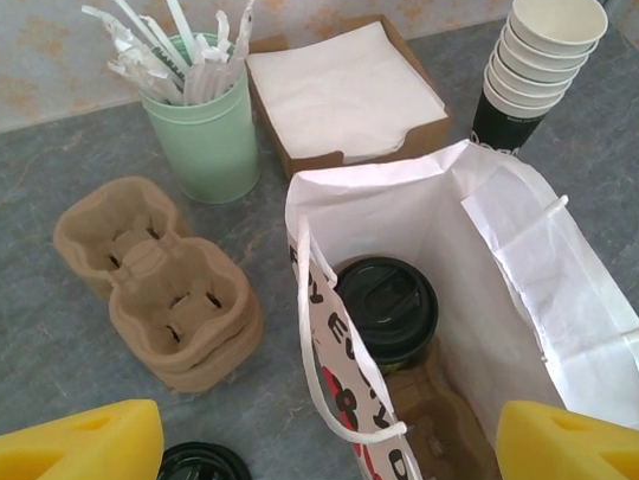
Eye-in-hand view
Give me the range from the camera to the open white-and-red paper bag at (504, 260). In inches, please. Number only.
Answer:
11.1
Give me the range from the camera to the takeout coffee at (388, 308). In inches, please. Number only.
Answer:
14.0
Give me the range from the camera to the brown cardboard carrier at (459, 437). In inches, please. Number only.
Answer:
15.7
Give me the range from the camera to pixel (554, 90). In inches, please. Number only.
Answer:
18.9
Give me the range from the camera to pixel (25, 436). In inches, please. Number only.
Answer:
2.9
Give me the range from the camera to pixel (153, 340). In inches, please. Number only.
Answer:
14.5
